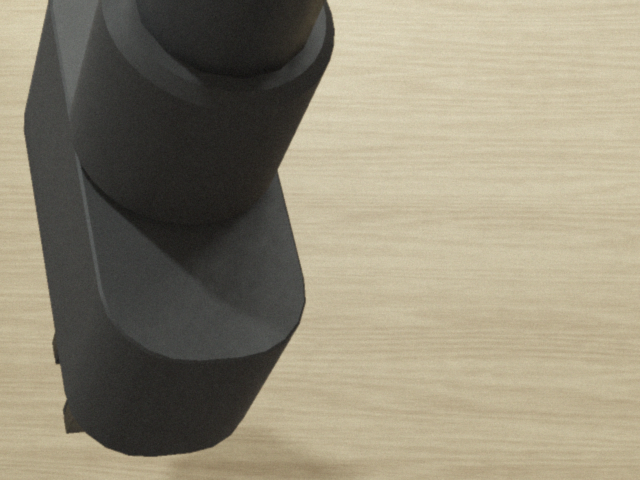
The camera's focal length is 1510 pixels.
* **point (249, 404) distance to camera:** 15.3 inches
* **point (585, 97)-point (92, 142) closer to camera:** point (92, 142)
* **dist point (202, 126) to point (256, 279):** 2.0 inches
